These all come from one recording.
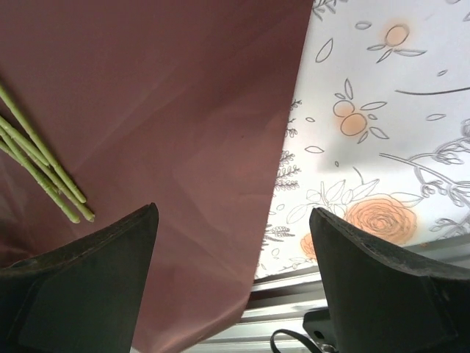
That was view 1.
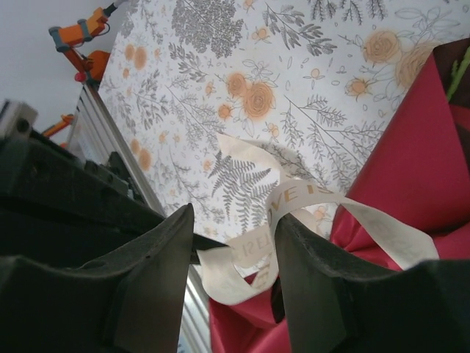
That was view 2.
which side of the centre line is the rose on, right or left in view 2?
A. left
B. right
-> B
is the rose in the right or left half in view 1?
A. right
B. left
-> A
